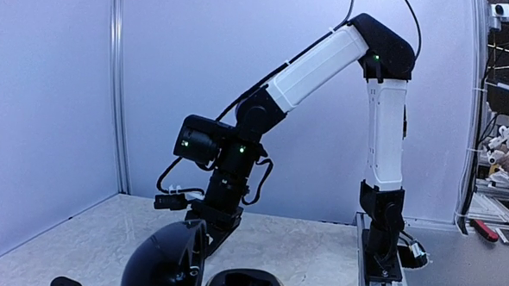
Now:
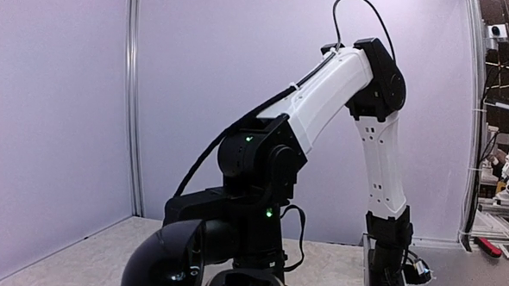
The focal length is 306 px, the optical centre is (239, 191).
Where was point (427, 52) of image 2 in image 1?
[427, 27]
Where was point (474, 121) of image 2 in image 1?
[474, 101]
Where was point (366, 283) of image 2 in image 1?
[360, 266]
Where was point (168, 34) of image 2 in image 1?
[154, 4]
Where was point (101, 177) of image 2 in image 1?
[85, 154]
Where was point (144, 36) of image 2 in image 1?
[129, 7]
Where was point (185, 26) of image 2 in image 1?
out of view
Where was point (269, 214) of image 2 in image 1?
moved
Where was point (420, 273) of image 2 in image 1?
[416, 256]
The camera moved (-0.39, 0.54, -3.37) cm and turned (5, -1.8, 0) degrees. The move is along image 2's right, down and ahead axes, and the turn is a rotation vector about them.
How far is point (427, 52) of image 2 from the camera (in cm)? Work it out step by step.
Match in image 1: (427, 27)
Lens distortion: too large to triangulate
Estimated depth ≈ 61.5 cm
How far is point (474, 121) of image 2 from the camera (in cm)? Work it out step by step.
Match in image 1: (474, 101)
Lens distortion: too large to triangulate
Estimated depth ≈ 60.3 cm
